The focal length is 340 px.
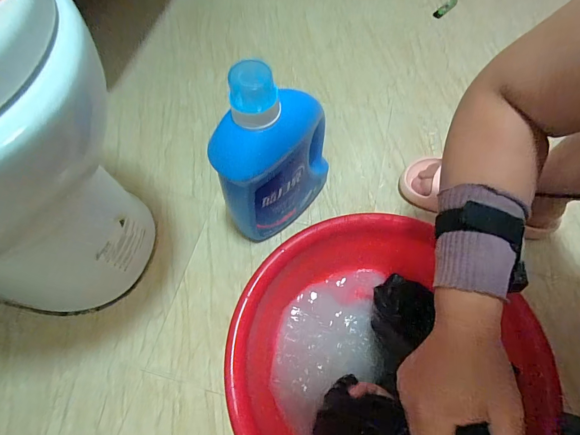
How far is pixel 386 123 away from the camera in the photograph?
0.695 meters

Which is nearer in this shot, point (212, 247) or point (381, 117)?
point (212, 247)

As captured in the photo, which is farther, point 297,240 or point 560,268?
point 560,268

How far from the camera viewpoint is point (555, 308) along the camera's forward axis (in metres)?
0.542

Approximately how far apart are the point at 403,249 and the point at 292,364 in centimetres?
23.5

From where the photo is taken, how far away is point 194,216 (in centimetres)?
63.1

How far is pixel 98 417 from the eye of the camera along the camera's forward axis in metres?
0.491

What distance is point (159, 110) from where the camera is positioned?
74.3cm

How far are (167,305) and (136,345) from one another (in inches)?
2.95

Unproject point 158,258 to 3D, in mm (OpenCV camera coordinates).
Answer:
(-237, 73, 605)

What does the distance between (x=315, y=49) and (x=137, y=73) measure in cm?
42.5

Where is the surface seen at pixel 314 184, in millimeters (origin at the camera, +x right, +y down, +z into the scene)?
(43, -57, 585)

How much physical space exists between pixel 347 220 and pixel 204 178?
0.300 meters

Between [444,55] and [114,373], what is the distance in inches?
37.33

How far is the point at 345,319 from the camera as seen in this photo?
0.514 metres

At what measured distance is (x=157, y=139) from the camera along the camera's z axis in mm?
712

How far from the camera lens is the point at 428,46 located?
2.674 feet

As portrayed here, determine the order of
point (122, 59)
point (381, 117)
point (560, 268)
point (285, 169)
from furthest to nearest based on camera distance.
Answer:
point (122, 59), point (381, 117), point (560, 268), point (285, 169)

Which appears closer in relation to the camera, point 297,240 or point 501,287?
point 501,287

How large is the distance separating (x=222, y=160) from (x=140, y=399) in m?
0.377

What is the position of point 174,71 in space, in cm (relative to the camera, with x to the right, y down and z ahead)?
(-26.7, -33.7, 77.7)

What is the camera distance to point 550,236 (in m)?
0.567

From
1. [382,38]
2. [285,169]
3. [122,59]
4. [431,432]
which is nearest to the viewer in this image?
[431,432]
